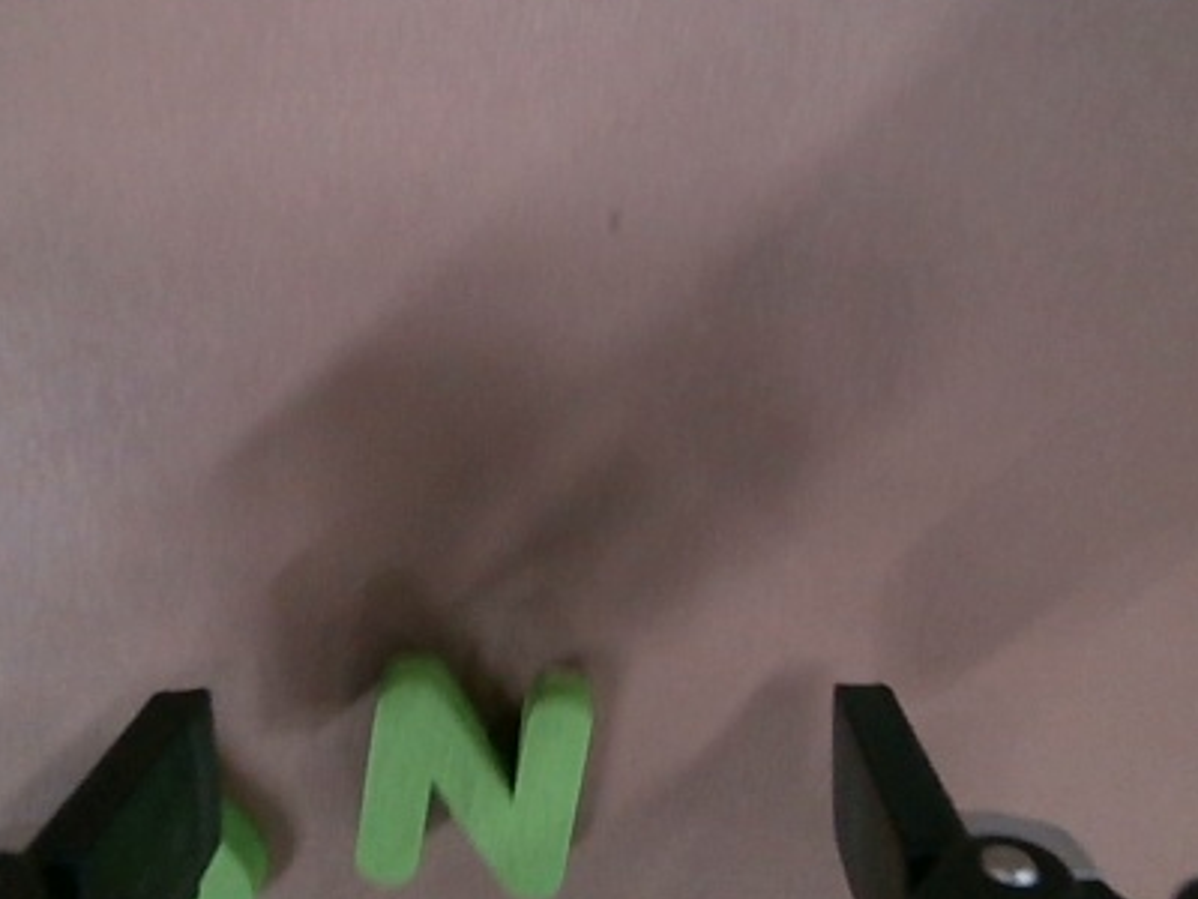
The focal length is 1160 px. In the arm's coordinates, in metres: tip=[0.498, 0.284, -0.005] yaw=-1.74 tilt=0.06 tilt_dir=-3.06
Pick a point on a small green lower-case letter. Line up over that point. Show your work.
Small green lower-case letter: at (429, 747)
Where the gripper would land: (523, 717)
Gap right in the picture ≈ -0.013 m
Gap up in the picture ≈ -0.001 m
Picture right, in the arm's axes = (cos(yaw), sin(yaw)) = (cos(-1.74), sin(-1.74)) = (-0.168, -0.986)
Picture up, in the arm's axes = (-sin(yaw), cos(yaw)) = (0.986, -0.168)
Move = gap right · picture right + gap up · picture up = -0.013 · (-0.168, -0.986) + (-0.001) · (0.986, -0.168) = (0.001, 0.013) m
New position = tip + move = (0.498, 0.284) + (0.001, 0.013) = (0.499, 0.297) m
Length of the move = √(0.001² + 0.013²) = 0.013 m
Lined up to begin with (within 0.02 m)? 0.013 < 0.02, so yes
